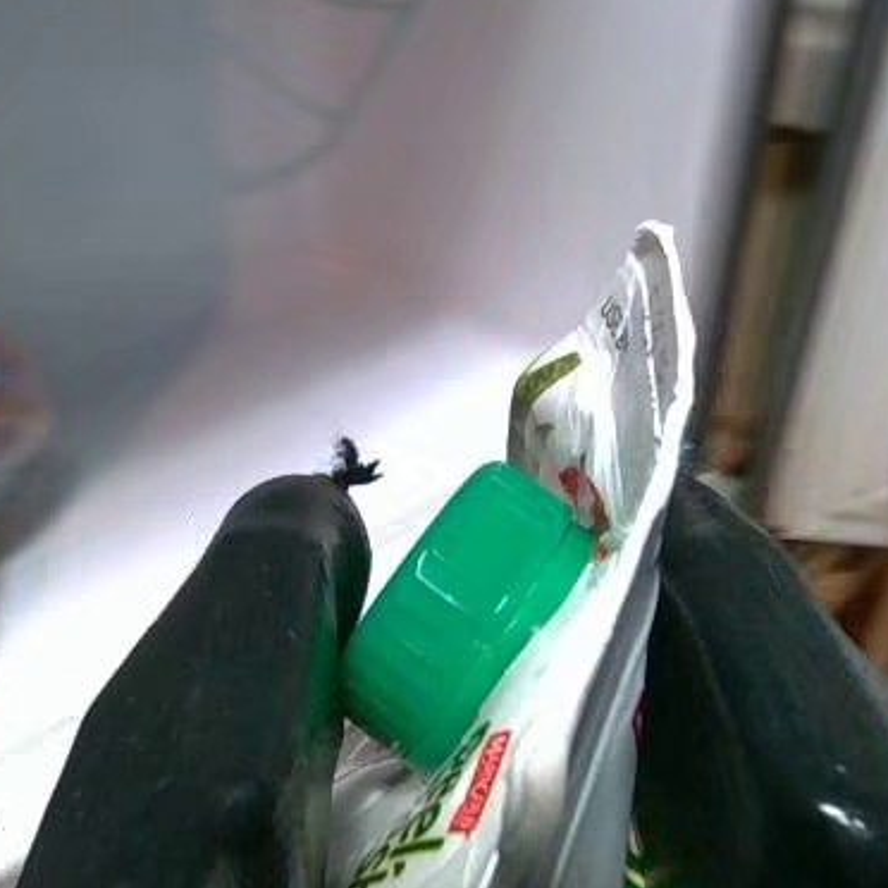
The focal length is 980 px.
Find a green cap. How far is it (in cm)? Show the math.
Position in the image: (500, 555)
Edge pixels: (371, 734), (548, 491)
Size in pixels = sqrt((548 - 371)^2 + (734 - 491)^2) = 301 px
Actual size: about 2.5 cm
Depth = focal length * actual size / size in pixels = 980 * 2.5 / 301 = 8.1 cm
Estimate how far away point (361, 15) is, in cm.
38.3
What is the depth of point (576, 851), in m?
0.063
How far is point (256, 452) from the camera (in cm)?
35.8
